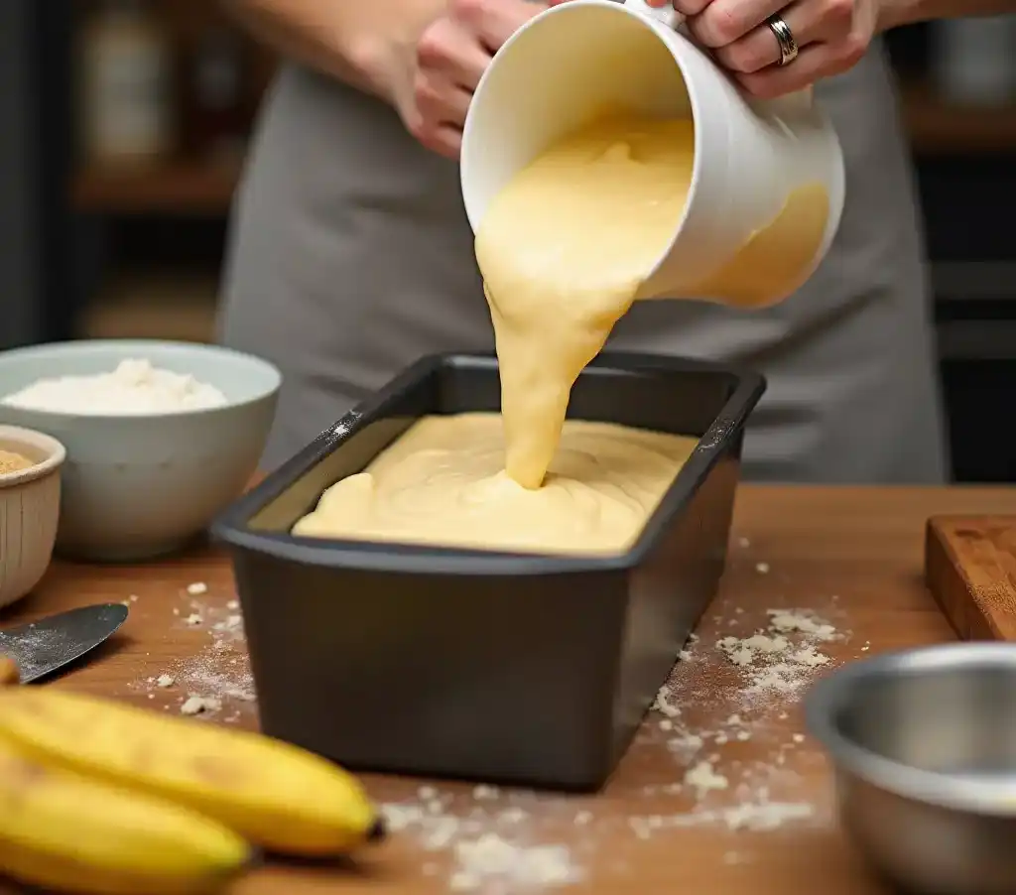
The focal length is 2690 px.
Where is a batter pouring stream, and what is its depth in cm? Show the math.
Location: (574, 265)
Endpoints: (507, 469), (632, 119)
Apparent span = √((632 − 507)² + (469 − 119)²) = 372 px
Real span ≈ 14.2 cm
Depth = focal length × real span / apparent span = 2690 × 14.2 / 372 = 102.7 cm
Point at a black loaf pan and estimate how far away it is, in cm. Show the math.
Location: (482, 609)
Endpoints: (259, 687), (734, 483)
Apparent span = √((734 − 259)² + (687 − 483)²) = 517 px
Real span ≈ 17.8 cm
Depth = focal length × real span / apparent span = 2690 × 17.8 / 517 = 92.6 cm
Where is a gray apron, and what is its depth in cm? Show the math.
Location: (419, 285)
Endpoints: (230, 233), (932, 340)
Apparent span = √((932 − 230)² + (340 − 233)²) = 710 px
Real span ≈ 35.1 cm
Depth = focal length × real span / apparent span = 2690 × 35.1 / 710 = 133.0 cm
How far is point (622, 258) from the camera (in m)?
1.01
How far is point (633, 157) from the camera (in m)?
1.05
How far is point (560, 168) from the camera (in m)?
1.06
